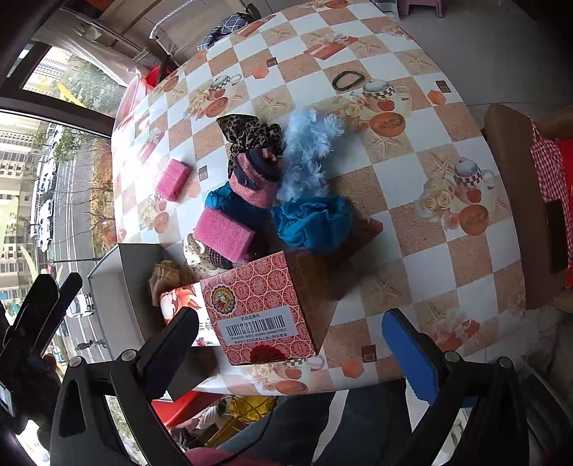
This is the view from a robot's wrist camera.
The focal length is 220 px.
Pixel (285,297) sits 142 mm from the camera.
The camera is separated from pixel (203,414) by 787 mm.
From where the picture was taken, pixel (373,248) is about 264 mm away.
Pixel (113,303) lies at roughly 392 mm from the camera.
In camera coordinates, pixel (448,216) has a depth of 229 mm.
